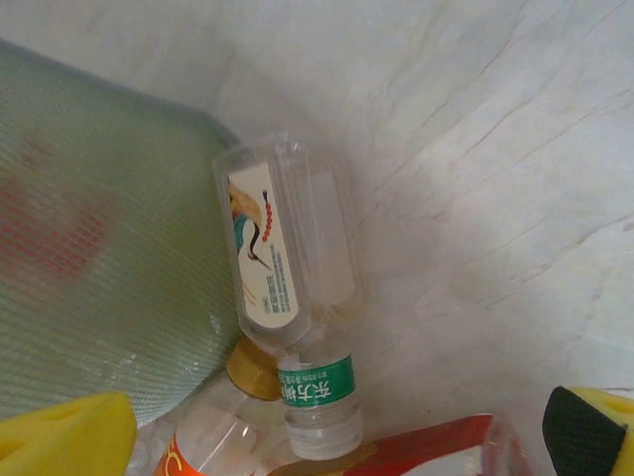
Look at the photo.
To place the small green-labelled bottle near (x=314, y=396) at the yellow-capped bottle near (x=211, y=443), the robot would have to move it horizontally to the left in the image.
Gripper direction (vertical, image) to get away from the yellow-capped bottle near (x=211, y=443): up.
